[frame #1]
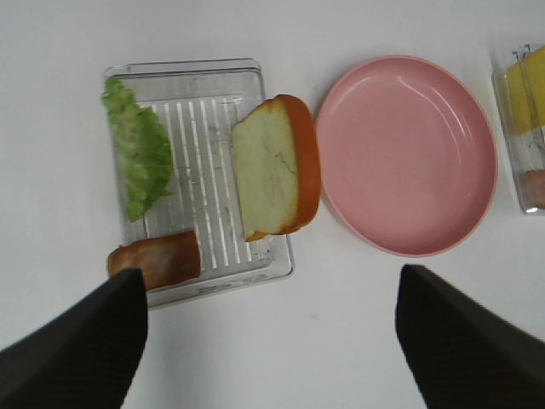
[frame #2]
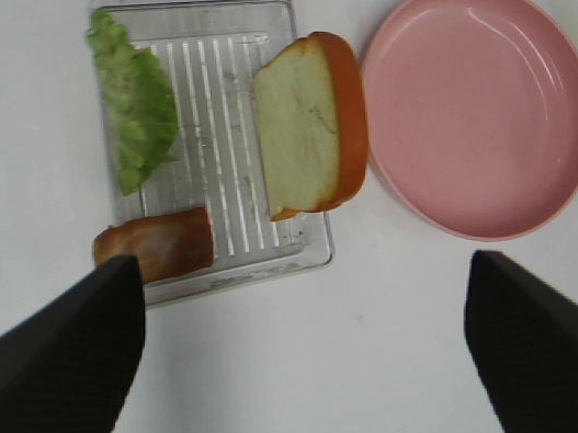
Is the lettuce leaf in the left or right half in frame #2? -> left
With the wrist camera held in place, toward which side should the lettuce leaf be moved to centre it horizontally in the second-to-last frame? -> right
